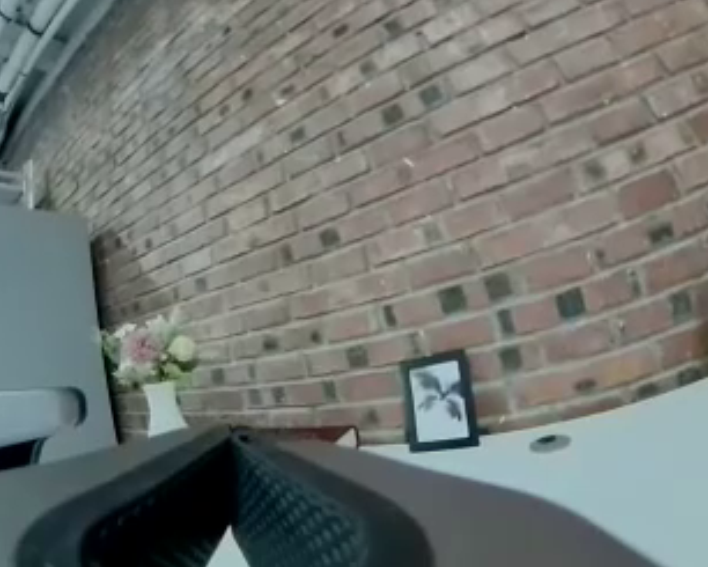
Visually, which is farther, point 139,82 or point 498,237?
point 139,82

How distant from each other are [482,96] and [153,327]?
2.310ft

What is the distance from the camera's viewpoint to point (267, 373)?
75.1 cm

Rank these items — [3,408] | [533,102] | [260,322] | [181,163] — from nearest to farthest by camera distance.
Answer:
[3,408], [533,102], [260,322], [181,163]

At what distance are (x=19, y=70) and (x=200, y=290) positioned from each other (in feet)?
5.330

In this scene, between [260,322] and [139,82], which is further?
[139,82]

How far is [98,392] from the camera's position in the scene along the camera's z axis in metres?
0.827

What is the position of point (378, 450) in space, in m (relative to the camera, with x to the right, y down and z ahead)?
(0.056, 0.303, 0.638)

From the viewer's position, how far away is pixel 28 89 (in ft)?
4.431

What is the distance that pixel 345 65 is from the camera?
0.672 meters

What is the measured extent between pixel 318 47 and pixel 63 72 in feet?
5.110

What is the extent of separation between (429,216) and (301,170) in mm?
280

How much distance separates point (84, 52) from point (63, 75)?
23.1 centimetres

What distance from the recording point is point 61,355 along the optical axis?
73.9 cm

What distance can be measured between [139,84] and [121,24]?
437 mm

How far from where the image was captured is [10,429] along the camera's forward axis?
0.109m

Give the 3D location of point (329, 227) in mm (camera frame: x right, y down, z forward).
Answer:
(-46, -110, 697)

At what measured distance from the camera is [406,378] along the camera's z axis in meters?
0.632

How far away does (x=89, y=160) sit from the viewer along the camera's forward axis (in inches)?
40.25

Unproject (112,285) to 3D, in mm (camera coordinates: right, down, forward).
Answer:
(-787, 24, 959)

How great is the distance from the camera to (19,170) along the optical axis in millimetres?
1352

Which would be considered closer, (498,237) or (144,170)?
(498,237)

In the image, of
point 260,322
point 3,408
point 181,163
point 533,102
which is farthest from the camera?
point 181,163
